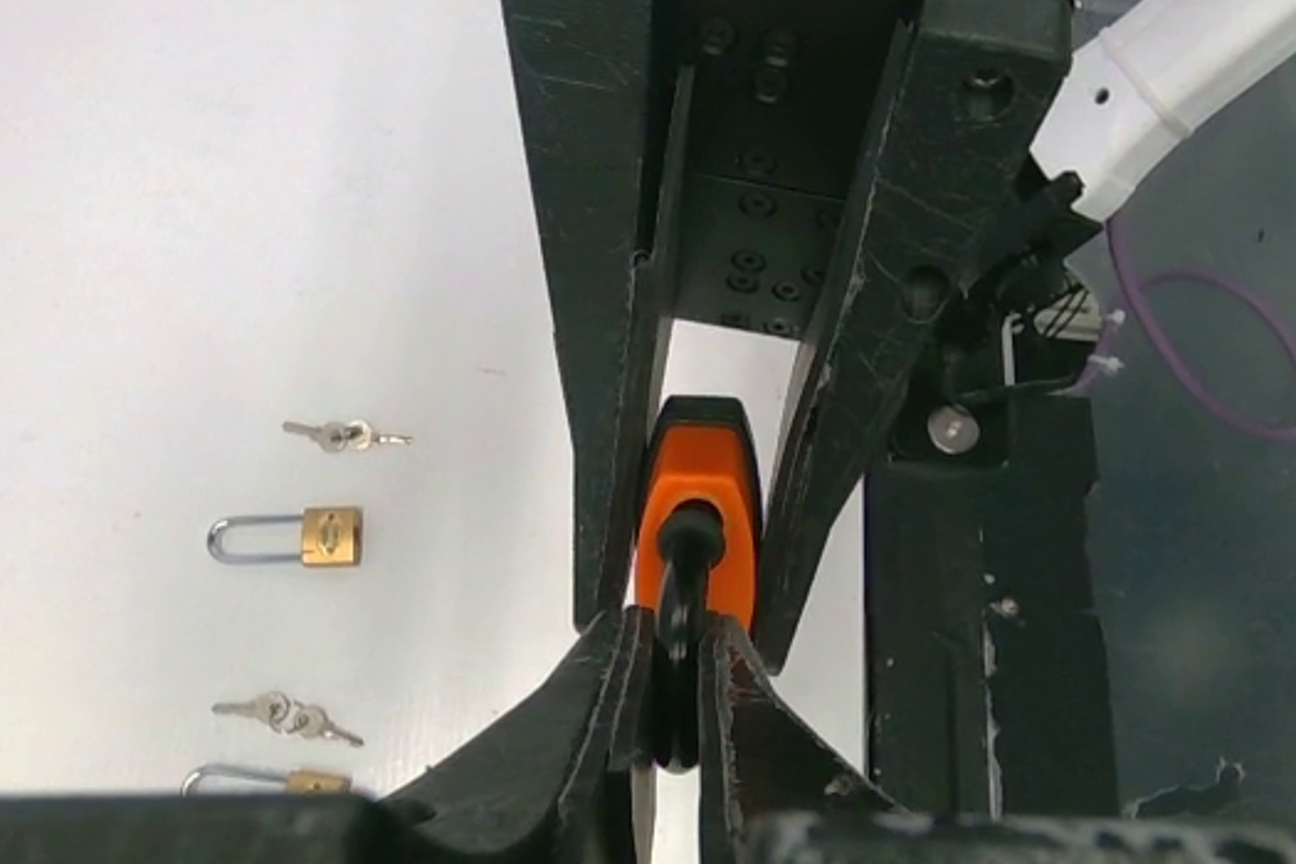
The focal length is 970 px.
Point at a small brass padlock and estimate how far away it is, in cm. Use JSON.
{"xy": [329, 529], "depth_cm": 49.2}
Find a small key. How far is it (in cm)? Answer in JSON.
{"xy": [312, 722], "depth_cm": 47.2}
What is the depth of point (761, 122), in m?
0.17
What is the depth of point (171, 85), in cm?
56.7
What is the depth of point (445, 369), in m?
0.54
